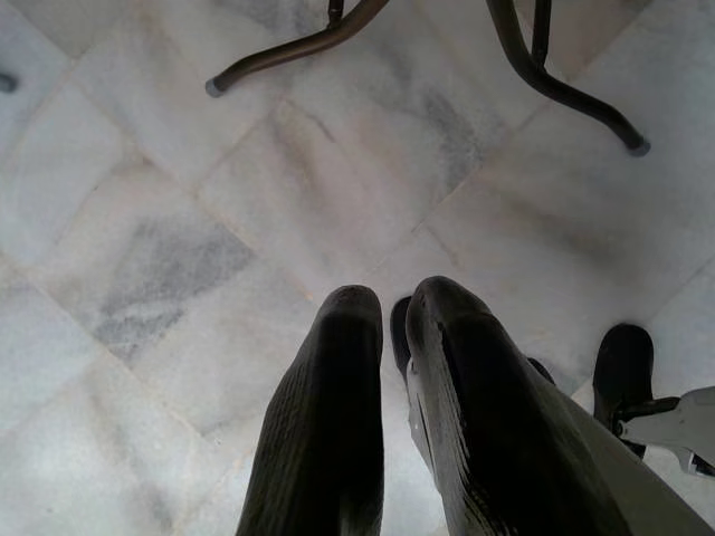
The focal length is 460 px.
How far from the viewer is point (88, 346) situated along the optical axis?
661 millimetres

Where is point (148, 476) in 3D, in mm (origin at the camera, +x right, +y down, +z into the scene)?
(-313, 293, 649)

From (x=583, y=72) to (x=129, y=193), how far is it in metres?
0.701

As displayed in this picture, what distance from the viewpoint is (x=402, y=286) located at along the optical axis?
25.67 inches

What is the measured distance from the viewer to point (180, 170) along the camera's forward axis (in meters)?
0.671

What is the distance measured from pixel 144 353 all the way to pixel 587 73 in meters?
0.772

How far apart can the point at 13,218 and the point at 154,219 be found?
219 millimetres

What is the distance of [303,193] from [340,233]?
0.081 m

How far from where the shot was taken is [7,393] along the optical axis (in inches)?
26.06

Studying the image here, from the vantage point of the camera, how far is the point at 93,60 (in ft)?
2.263

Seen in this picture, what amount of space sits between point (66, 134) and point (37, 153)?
0.172 feet

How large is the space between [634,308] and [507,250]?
193 millimetres

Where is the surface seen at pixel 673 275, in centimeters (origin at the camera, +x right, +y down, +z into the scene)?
(43.6, 0.3, 63.8)

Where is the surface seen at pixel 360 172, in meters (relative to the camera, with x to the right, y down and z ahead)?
(-0.006, -0.147, 0.665)

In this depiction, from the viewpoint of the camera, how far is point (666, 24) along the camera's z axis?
66.6 cm

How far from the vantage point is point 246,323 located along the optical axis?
0.655 metres

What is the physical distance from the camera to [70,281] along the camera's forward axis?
66.7 centimetres

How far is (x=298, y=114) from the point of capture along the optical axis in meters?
0.673
